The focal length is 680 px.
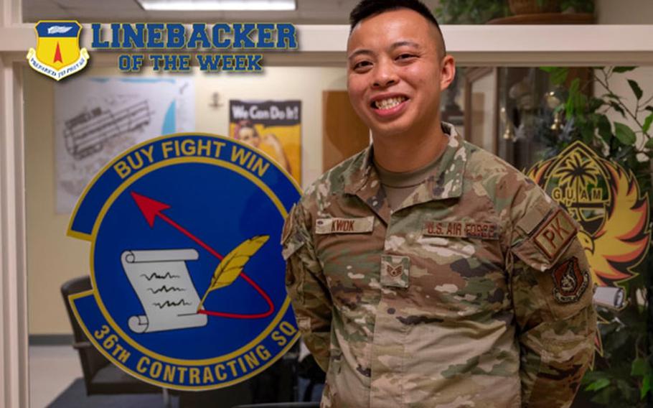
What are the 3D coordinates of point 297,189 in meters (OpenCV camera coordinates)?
(-0.08, -0.04, 1.89)

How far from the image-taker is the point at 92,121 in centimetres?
192

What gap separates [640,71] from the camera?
1913mm

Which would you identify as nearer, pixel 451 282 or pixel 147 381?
pixel 451 282

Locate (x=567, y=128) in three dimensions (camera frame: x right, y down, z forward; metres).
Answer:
(0.68, -0.21, 1.93)

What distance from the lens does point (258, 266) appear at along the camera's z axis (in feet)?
6.27

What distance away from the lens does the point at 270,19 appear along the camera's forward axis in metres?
1.88

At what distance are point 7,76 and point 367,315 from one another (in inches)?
48.6

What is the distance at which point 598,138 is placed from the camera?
1.93 m

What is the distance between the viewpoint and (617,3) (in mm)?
1870

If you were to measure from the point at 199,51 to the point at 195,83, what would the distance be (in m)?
0.09

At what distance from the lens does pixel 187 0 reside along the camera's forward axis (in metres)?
1.87

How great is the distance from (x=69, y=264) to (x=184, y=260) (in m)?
0.32

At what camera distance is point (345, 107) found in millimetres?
1932

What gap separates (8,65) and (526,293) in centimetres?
150

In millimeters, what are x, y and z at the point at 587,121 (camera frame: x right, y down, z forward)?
(735, -231, 1929)

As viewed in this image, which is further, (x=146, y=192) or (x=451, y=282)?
(x=146, y=192)

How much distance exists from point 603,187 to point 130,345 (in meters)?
1.39

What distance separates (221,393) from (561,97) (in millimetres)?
1272

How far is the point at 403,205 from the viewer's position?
1394 mm

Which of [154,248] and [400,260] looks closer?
[400,260]
